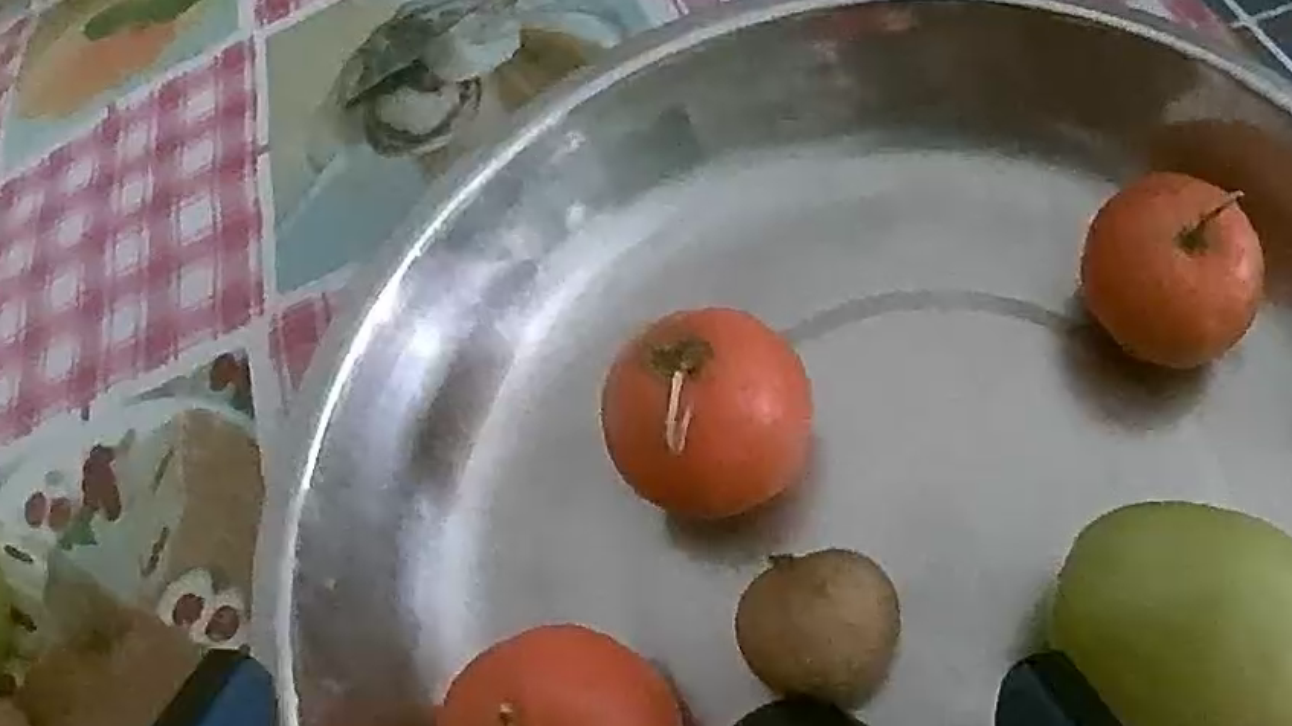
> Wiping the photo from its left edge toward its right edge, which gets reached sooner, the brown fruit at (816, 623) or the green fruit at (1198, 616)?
the brown fruit
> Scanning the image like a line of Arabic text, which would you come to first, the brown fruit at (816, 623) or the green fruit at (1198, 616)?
the green fruit
